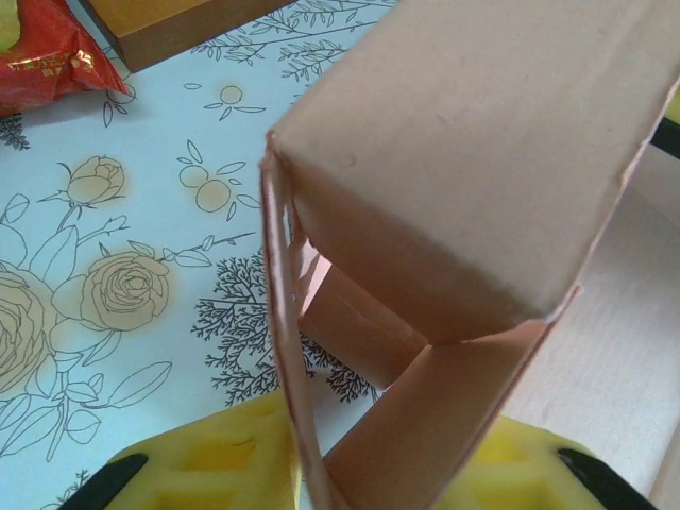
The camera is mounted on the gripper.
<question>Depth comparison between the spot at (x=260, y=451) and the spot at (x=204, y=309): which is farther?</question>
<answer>spot at (x=204, y=309)</answer>
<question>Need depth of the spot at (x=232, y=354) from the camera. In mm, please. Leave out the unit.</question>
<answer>136</answer>
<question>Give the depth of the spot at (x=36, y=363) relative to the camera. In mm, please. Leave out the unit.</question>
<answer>124</answer>
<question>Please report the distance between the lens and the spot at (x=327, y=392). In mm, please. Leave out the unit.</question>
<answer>139</answer>
